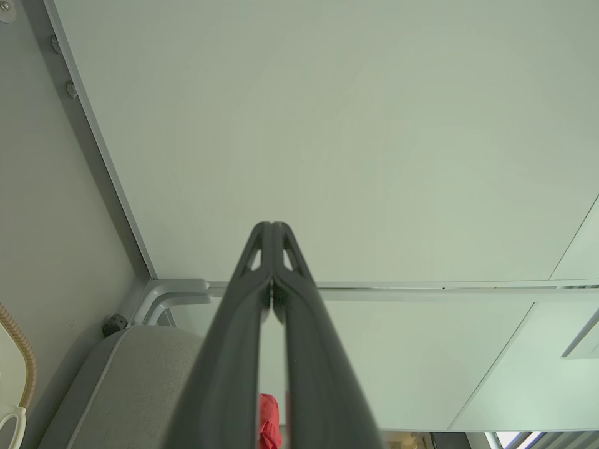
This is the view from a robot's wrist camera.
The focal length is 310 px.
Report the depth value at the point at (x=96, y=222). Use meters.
Around 0.72 meters.
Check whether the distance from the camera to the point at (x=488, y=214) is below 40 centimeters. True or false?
false
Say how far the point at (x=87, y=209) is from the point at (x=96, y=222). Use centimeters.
About 5 centimeters.
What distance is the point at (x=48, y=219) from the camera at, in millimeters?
The depth is 565 millimeters.
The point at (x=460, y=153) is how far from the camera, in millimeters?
668 millimeters from the camera.
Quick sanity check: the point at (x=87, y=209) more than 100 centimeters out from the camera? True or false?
false
